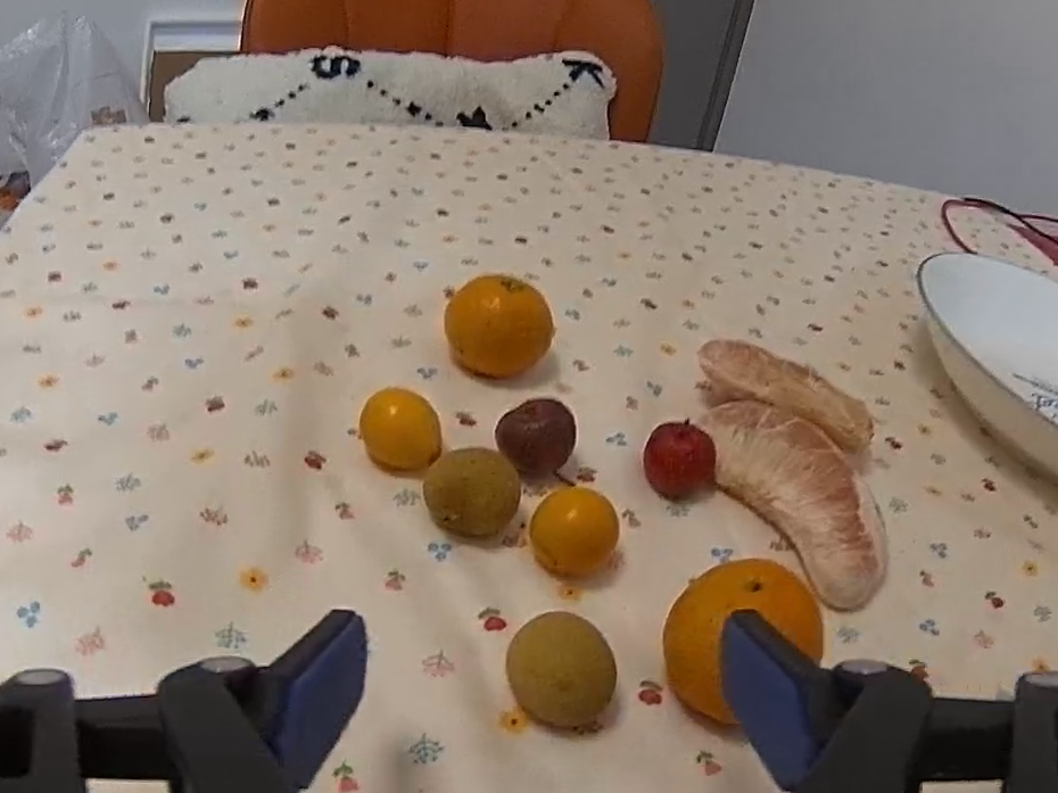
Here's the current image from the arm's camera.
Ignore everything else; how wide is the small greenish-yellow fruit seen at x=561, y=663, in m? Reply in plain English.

The span of the small greenish-yellow fruit seen at x=561, y=663 from edge to edge is 0.028 m.

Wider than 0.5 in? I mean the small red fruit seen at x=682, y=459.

Yes.

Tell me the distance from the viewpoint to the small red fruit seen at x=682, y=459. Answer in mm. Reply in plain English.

Measured from the camera, the small red fruit seen at x=682, y=459 is 272 mm away.

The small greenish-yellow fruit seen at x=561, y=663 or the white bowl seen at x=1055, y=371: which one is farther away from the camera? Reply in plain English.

Between the small greenish-yellow fruit seen at x=561, y=663 and the white bowl seen at x=1055, y=371, the more distant from the lens is the white bowl.

